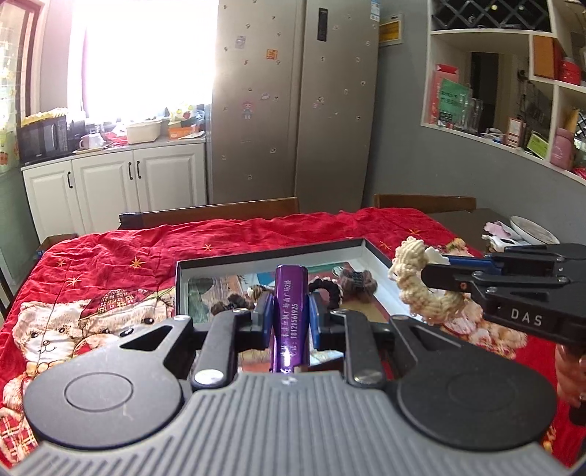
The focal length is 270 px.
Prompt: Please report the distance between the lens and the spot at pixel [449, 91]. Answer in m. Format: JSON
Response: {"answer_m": 1.006}

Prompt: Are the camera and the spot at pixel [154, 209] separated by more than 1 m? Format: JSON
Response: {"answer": true}

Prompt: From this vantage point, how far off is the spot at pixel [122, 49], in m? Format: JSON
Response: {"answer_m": 1.412}

